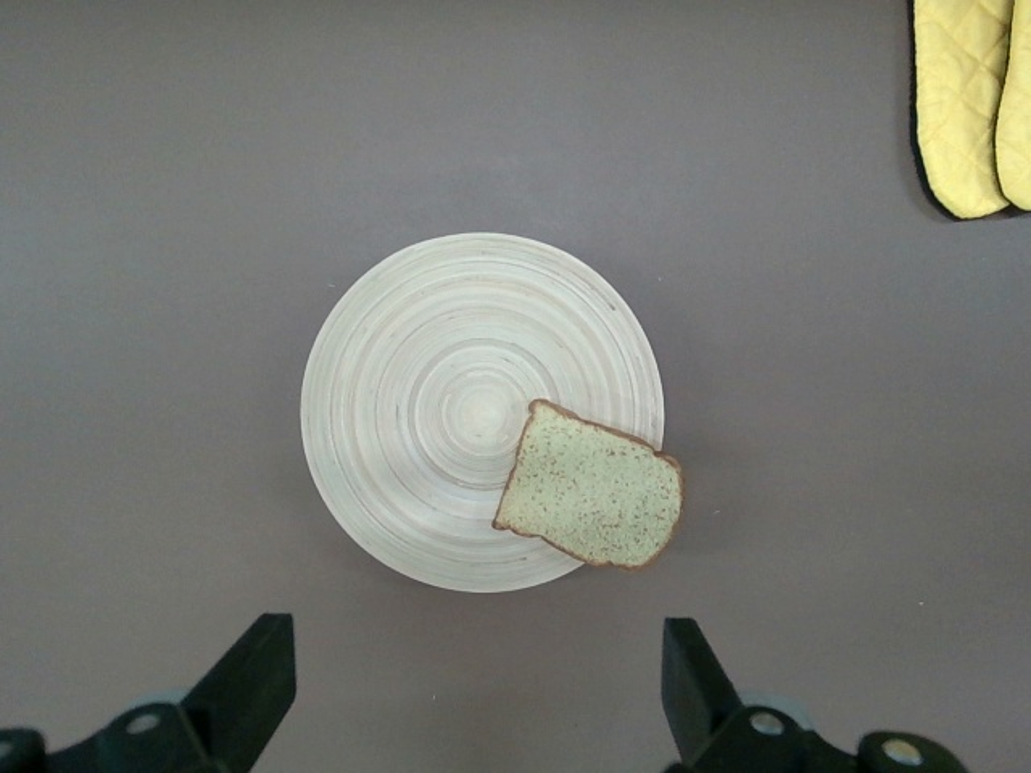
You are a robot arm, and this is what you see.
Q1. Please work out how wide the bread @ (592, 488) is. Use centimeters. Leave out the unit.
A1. 13.8

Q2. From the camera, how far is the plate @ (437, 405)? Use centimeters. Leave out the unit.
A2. 54.1

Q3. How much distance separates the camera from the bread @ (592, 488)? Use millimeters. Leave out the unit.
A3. 508

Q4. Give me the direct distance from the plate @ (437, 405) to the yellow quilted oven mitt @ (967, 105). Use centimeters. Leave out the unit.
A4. 49.6

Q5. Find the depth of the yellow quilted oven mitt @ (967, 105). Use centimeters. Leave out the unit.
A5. 49.8

